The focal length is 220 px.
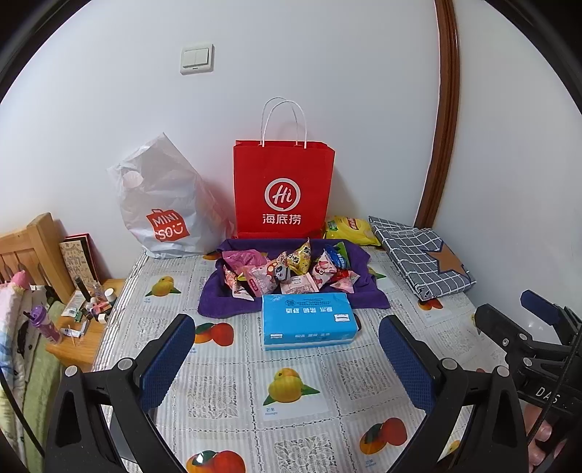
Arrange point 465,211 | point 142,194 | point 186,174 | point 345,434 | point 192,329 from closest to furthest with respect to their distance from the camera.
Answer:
point 192,329
point 345,434
point 142,194
point 186,174
point 465,211

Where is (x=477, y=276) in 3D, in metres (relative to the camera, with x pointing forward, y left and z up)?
(0.507, -0.595, -0.075)

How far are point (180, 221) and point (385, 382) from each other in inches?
20.91

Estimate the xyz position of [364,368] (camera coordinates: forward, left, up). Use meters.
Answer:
(0.328, -0.132, -0.198)

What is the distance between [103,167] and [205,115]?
1.185 ft

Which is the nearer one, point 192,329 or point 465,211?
point 192,329

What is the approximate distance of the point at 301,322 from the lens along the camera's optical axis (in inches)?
13.34

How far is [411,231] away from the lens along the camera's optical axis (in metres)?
0.70

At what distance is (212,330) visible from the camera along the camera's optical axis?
1.234ft

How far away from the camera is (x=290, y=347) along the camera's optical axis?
35.4 centimetres

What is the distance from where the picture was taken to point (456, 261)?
0.55 meters

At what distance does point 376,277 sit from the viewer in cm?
52.3

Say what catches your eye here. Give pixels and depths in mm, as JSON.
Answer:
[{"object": "fruit-print tablecloth", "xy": [226, 393], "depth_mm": 279}, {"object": "purple towel", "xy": [218, 302], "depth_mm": 392}, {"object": "folded grey checked cloth", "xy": [422, 258], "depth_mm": 578}, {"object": "red paper bag", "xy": [284, 189], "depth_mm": 505}, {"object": "yellow packet", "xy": [351, 229], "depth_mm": 631}, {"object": "white plastic bag", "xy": [164, 203], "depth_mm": 419}]

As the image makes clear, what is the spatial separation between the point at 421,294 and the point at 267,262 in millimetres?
362

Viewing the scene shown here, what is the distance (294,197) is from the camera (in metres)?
0.52

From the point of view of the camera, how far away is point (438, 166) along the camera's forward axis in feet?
2.03

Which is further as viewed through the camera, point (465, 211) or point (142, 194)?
point (465, 211)

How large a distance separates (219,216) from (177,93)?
36.6 cm
